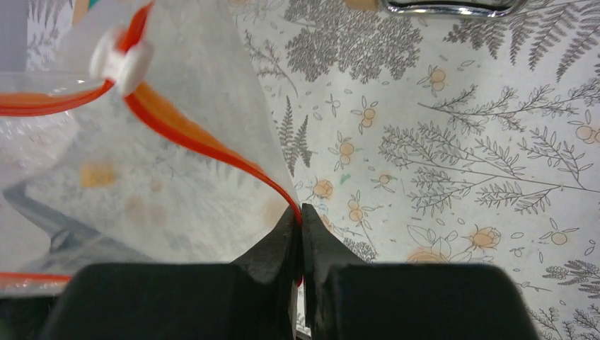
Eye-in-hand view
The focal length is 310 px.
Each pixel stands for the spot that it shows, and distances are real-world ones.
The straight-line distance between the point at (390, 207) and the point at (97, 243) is 416 mm.
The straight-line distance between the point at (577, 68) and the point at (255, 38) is 262 mm.
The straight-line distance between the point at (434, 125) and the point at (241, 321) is 248 mm.
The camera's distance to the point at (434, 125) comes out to 247 mm.
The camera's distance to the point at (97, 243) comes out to 438 mm.
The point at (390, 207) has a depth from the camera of 268 mm.
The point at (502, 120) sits 228 mm from the camera.
